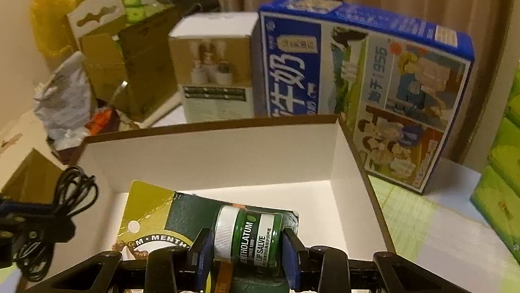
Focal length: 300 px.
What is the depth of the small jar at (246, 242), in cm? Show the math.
Actual size ≈ 2.5 cm
Edges: (243, 263), (252, 210)
Apparent size = √((252 - 243)² + (263 - 210)²) = 54 px
Depth = focal length · actual size / apparent size = 300 · 2.5 / 54 = 13.9 cm
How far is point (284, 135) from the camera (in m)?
0.365
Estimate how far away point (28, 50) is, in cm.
116.5
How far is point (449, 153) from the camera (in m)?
1.153
